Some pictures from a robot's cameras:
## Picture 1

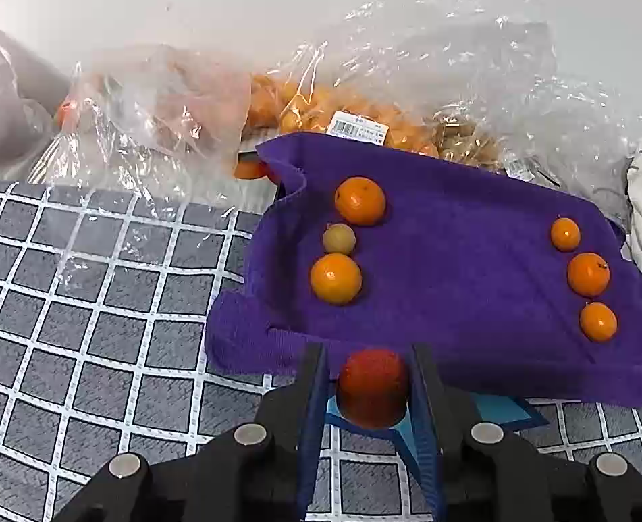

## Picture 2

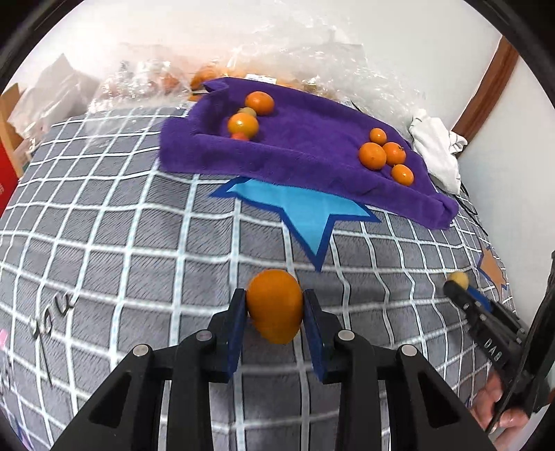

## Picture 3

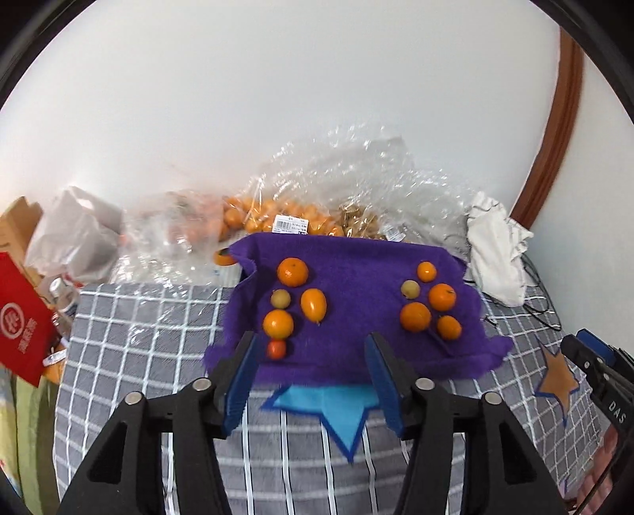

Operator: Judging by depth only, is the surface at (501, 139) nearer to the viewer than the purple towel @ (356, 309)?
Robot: No
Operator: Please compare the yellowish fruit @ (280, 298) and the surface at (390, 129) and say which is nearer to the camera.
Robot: yellowish fruit @ (280, 298)
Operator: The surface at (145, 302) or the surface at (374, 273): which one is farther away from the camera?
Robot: surface at (374, 273)
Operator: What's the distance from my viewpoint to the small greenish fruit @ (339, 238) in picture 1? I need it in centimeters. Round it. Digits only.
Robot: 31
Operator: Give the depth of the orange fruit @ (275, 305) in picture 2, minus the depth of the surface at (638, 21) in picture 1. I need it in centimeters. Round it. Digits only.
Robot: -24
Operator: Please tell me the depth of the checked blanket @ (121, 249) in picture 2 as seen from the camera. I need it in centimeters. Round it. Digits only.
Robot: 13
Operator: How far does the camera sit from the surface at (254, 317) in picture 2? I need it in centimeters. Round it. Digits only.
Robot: 11
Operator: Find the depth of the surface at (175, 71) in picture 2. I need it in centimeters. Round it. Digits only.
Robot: 23
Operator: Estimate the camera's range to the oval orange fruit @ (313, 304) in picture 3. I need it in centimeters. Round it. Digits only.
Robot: 29
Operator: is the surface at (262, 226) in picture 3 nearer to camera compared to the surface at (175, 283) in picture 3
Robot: No
